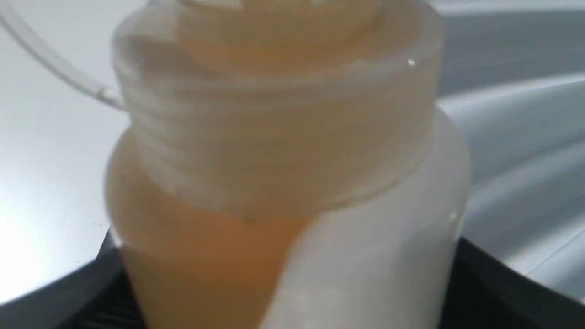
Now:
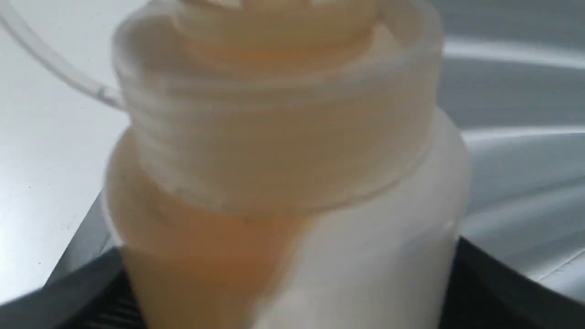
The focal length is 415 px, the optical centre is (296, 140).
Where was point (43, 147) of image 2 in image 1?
[64, 148]
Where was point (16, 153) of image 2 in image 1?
[38, 155]
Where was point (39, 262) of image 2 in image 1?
[77, 260]
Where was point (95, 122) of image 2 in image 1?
[112, 118]
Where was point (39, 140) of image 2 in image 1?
[59, 141]
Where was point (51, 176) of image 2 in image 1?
[76, 175]
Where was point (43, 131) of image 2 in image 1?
[61, 131]
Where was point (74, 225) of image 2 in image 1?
[106, 221]
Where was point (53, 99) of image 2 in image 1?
[66, 99]
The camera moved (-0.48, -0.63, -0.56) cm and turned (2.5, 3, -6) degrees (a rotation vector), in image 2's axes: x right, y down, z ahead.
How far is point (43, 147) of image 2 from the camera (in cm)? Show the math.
In image 1: (64, 148)
Lens distortion: small
With the camera's turn undone = (64, 148) rotated by (-2.5, -3, 6) degrees = (34, 140)
Parallax in x = 34 - 43 = -9 px, too small to triangulate
Estimated depth ≈ 36.0 cm
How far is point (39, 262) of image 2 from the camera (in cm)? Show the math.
In image 1: (77, 260)
Lens distortion: small
With the camera's turn undone = (77, 260) rotated by (-2.5, -3, 6) degrees = (32, 258)
Parallax in x = 32 - 39 = -7 px, too small to triangulate
Estimated depth ≈ 48.0 cm
